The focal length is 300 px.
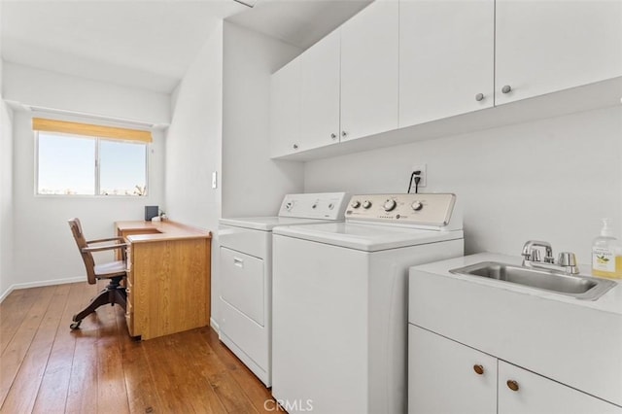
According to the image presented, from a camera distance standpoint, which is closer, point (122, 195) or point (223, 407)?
point (223, 407)

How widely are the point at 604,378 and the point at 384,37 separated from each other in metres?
1.55

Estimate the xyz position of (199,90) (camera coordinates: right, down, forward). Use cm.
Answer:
(-105, -109, 282)

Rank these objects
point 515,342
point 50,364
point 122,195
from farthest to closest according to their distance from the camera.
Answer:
point 122,195 → point 50,364 → point 515,342

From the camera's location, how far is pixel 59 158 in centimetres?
370

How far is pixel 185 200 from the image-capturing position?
129 inches

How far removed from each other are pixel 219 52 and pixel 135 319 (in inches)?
83.5

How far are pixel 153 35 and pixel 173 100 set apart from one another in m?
1.35

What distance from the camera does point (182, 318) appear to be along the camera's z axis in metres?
2.40

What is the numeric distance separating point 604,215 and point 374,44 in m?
1.27

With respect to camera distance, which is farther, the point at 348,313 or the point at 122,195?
the point at 122,195

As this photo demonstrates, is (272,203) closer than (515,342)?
No

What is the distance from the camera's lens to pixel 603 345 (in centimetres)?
71

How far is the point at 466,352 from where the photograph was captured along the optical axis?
3.18ft

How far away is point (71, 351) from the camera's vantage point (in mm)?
2064

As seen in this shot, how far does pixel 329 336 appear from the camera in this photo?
1.21 meters

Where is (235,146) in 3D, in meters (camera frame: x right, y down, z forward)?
(-0.59, -0.47, 2.33)

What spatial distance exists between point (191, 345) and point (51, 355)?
34.9 inches

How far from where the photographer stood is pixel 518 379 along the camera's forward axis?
2.78 feet

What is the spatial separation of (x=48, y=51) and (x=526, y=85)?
3790mm

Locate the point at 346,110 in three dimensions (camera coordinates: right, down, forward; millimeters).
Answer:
(212, -578, 1789)

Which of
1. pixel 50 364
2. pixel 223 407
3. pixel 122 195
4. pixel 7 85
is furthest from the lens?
pixel 122 195

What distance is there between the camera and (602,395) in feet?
2.34
